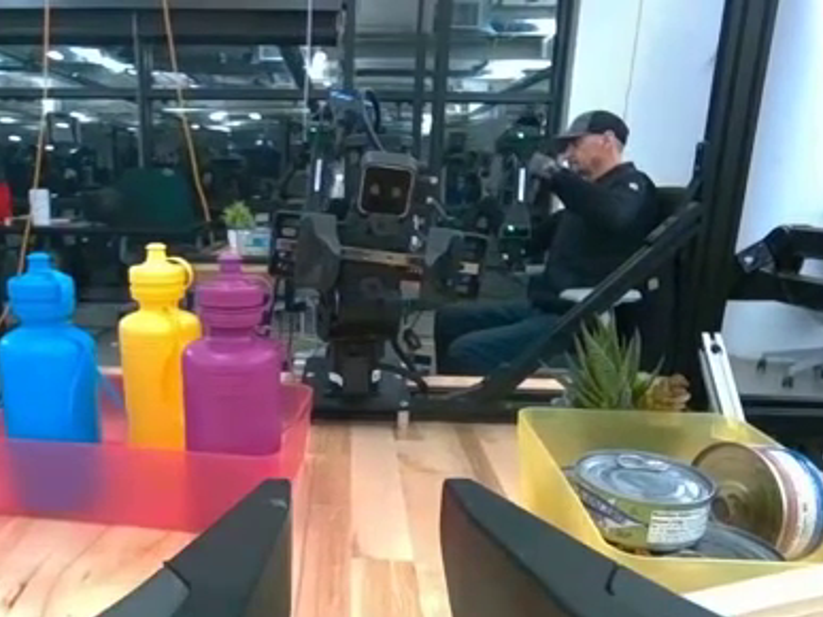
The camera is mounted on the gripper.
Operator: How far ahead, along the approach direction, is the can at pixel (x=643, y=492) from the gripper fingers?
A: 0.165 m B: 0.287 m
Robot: B
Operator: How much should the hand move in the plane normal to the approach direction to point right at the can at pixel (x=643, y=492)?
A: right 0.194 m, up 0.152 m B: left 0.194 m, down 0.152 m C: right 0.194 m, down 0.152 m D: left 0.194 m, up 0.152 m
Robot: C
